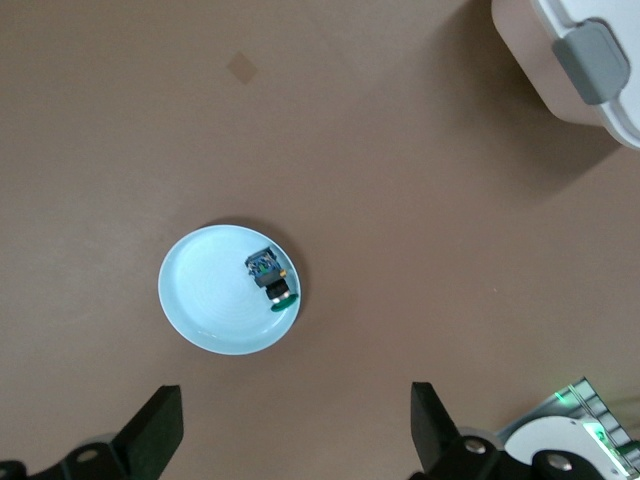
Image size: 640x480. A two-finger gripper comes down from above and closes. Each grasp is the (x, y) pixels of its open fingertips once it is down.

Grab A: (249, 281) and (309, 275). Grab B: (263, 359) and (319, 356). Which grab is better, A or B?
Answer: A

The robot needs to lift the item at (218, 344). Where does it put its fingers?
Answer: [[242, 275], [297, 252]]

